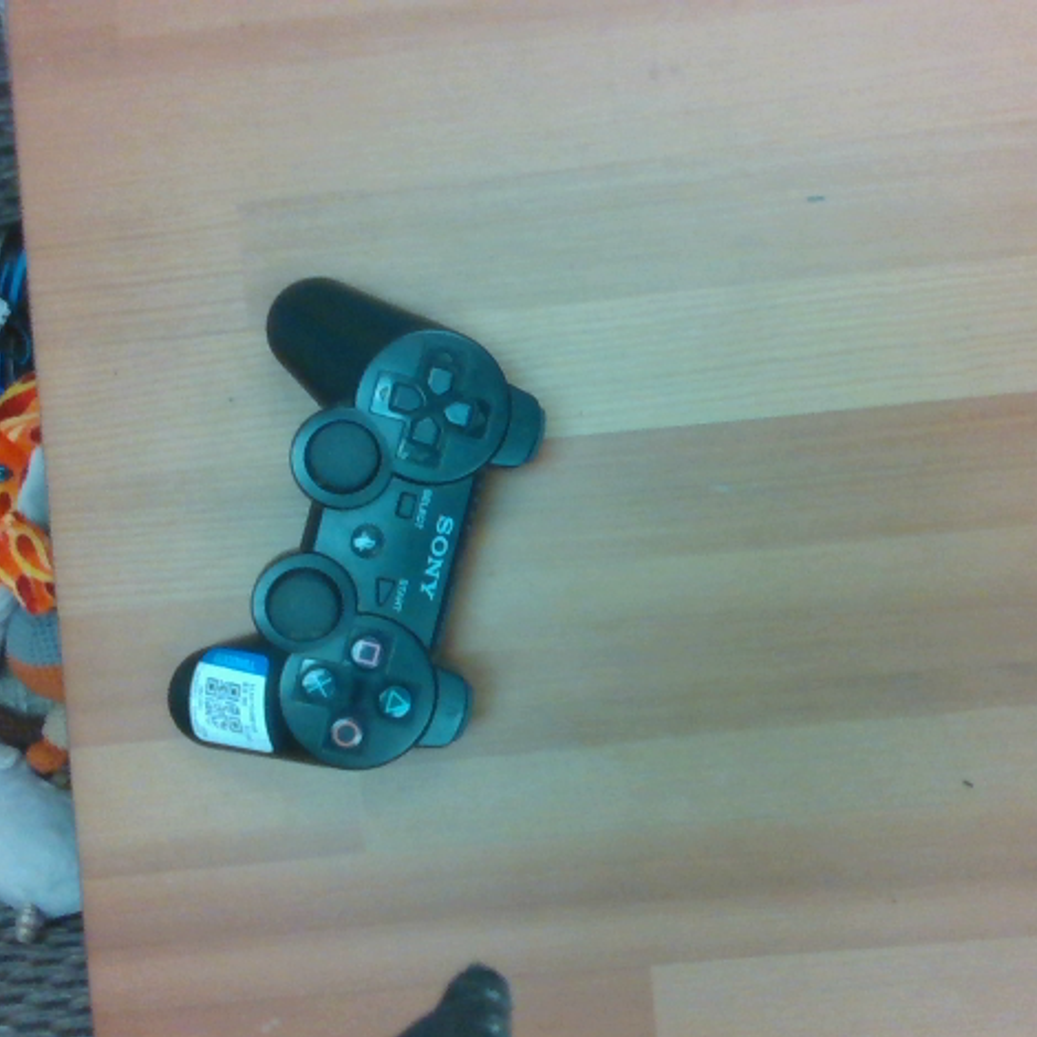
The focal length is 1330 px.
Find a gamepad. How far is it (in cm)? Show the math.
Location: (336, 685)
Edge pixels: (303, 760), (420, 319)
Span in pixels = sqrt((420 - 303)^2 + (760 - 319)^2) = 456 px
Real span ≈ 13.0 cm
Depth = focal length * real span / span in pixels = 1330 * 13.0 / 456 = 37.9 cm
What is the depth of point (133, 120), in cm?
42.0
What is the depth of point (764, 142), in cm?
41.8
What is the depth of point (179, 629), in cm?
41.9
